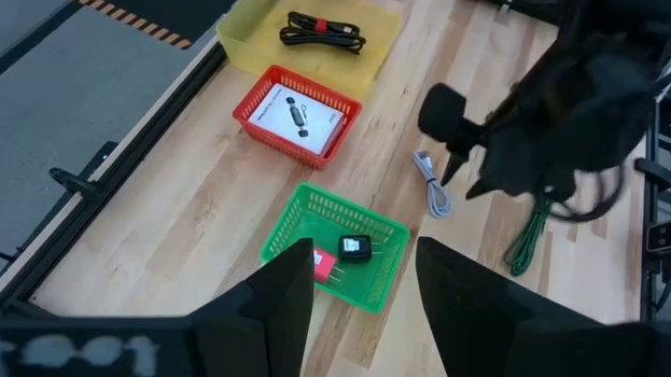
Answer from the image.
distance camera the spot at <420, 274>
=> 10cm
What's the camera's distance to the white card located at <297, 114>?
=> 51cm
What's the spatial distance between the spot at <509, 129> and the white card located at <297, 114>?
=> 29cm
